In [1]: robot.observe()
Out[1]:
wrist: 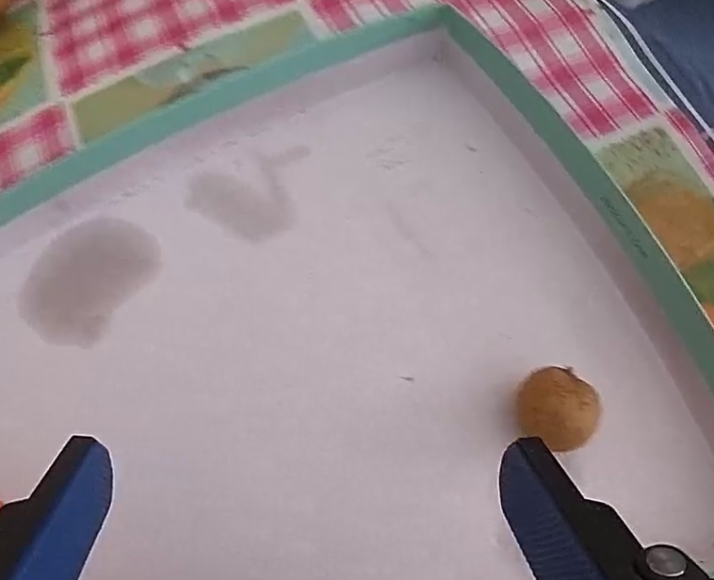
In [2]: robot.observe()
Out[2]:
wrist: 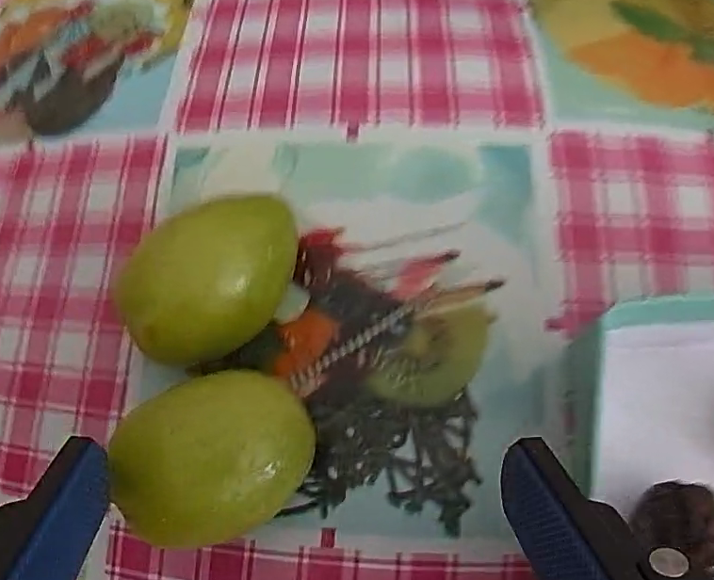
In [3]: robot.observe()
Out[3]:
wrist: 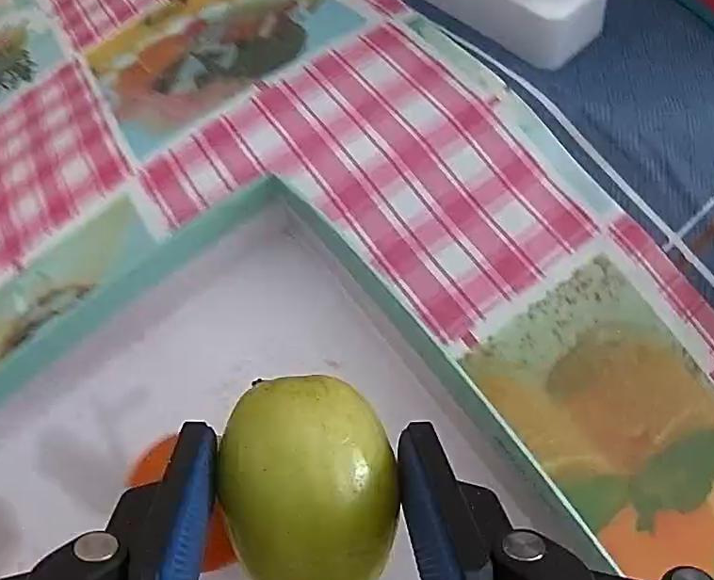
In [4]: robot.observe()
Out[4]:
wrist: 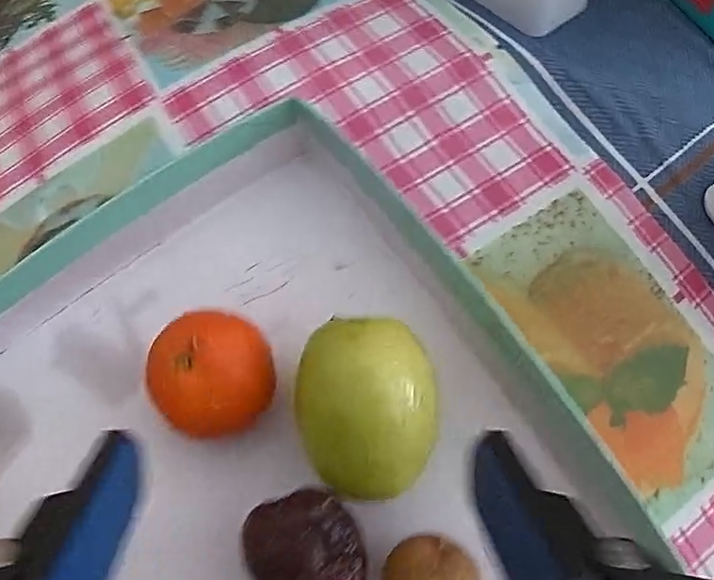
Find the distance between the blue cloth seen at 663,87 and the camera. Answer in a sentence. It's 222 mm away.
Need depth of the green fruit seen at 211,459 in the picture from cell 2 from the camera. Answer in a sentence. It's roughly 114 mm from the lens.
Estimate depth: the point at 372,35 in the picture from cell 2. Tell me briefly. Roughly 191 mm from the viewpoint.
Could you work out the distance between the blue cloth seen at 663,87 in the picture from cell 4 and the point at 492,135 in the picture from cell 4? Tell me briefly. Close to 90 mm.
